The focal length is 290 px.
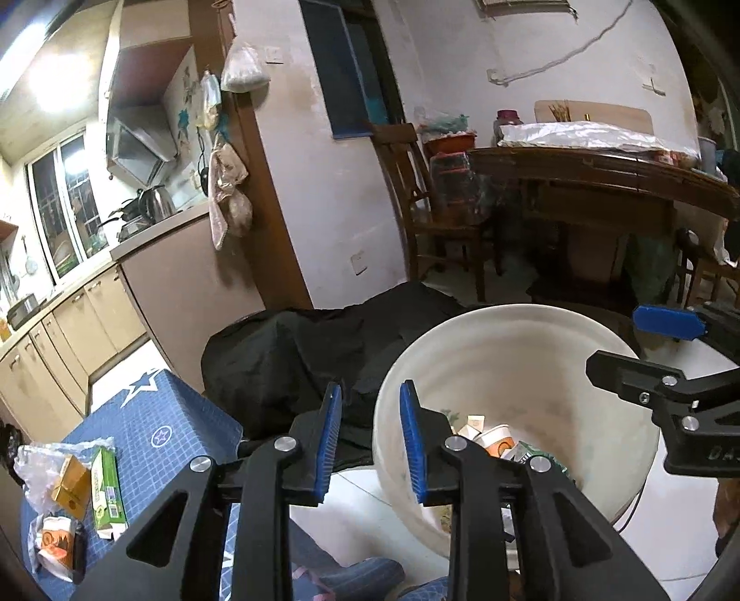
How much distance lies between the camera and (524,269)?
1381mm

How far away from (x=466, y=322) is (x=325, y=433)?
0.221 metres

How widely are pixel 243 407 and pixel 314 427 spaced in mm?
785

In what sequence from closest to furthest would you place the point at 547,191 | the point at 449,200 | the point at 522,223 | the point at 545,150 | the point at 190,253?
the point at 545,150 → the point at 547,191 → the point at 190,253 → the point at 522,223 → the point at 449,200

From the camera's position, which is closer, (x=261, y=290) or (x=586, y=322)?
(x=586, y=322)

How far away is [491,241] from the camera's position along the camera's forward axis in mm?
1419

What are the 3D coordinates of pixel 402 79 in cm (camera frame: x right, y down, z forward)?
(21.1, -152.5, 137.4)

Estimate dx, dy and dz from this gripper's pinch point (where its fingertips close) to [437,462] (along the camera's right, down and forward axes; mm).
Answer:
(20, 8, -58)

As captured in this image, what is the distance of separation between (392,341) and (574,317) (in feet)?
2.386

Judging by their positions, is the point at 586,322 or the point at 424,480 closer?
the point at 424,480

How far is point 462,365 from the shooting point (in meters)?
0.301

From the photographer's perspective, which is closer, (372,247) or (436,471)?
(436,471)

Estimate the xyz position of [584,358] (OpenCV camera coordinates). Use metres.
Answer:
(0.218, 0.045, 0.226)

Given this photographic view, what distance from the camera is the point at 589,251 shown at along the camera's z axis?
0.795 meters

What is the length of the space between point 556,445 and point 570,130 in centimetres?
112.2

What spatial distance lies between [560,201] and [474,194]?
94.1 cm

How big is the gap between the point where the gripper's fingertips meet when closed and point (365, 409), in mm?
668

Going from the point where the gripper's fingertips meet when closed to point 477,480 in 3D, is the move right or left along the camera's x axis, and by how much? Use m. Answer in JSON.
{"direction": "right", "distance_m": 0.028}

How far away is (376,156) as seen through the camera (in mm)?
1216

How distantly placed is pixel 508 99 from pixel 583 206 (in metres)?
1.189

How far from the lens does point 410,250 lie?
1.419m

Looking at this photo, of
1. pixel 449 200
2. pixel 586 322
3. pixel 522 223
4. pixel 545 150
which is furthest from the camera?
pixel 449 200

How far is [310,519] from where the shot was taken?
0.598m

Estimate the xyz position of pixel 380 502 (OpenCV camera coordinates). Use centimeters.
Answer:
(2.9, 48.4, 61.4)

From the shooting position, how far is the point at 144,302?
2.636 ft

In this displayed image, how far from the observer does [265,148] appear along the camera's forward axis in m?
0.785

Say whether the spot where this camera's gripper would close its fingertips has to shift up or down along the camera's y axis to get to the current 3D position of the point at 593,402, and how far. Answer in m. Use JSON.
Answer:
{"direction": "down", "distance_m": 0.063}
